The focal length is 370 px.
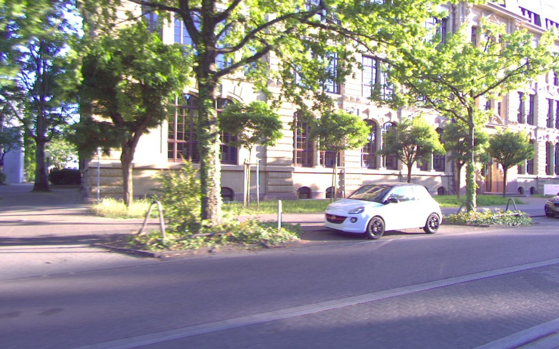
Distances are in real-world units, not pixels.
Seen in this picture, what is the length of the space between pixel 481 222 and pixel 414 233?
3.93m

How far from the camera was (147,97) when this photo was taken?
43.3ft

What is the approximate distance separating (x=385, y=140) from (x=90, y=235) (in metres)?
17.3

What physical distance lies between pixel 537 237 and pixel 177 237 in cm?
916

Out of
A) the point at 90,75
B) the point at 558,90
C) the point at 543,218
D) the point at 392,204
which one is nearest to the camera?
the point at 392,204

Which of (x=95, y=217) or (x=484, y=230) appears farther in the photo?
(x=95, y=217)

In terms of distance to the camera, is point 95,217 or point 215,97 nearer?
point 215,97

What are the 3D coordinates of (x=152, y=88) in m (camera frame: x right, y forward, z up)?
(-4.26, 12.66, 2.78)

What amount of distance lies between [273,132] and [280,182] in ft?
22.0

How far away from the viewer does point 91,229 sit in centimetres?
988

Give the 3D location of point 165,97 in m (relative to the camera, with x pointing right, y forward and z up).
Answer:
(-4.00, 13.24, 2.59)

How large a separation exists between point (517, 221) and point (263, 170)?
12822 mm

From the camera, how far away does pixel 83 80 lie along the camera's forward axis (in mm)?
12200

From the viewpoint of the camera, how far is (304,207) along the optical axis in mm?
16381

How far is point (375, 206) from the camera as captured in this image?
9857 millimetres

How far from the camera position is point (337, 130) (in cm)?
1725

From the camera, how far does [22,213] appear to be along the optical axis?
13179mm

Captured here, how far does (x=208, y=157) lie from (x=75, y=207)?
29.1 feet

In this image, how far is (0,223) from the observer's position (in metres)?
10.8

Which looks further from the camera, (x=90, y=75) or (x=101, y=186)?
(x=101, y=186)

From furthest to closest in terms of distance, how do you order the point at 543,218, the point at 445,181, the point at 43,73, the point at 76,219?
the point at 445,181 → the point at 43,73 → the point at 543,218 → the point at 76,219

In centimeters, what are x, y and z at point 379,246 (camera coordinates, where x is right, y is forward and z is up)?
(231, 849, -159)

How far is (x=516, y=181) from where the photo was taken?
36012 mm
